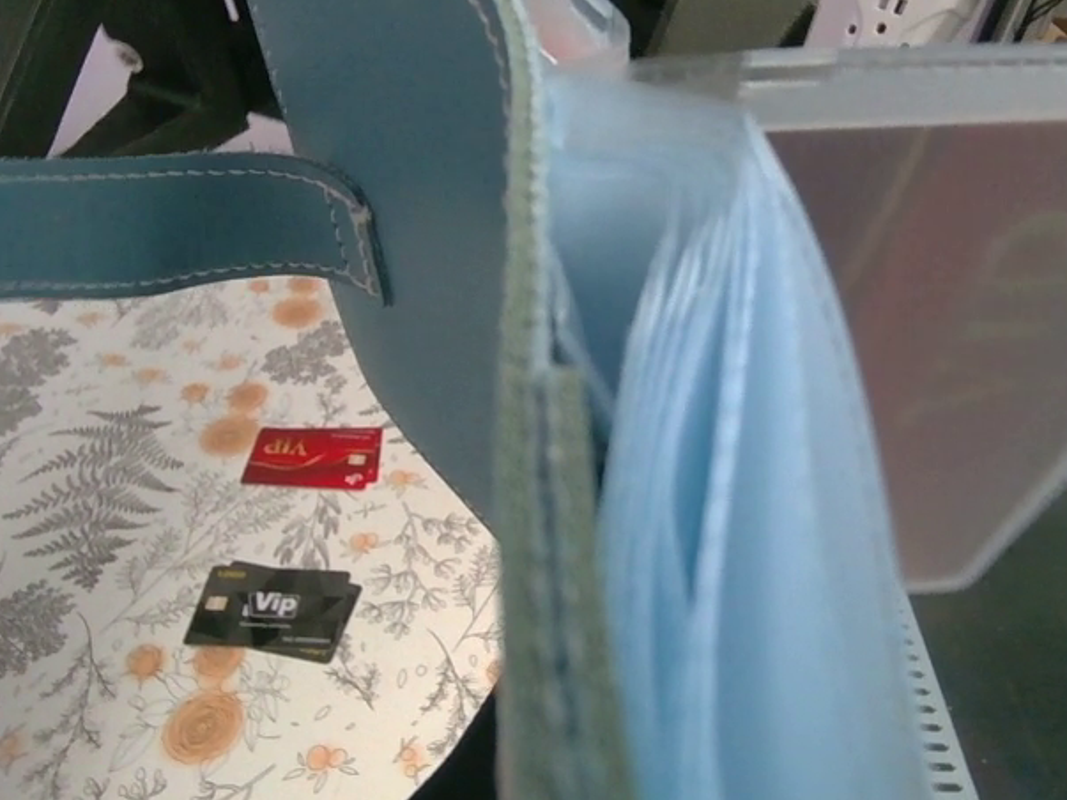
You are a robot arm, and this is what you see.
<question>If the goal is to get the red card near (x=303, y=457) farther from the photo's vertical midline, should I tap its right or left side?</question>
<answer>right</answer>
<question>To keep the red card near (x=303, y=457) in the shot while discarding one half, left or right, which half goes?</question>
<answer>right</answer>
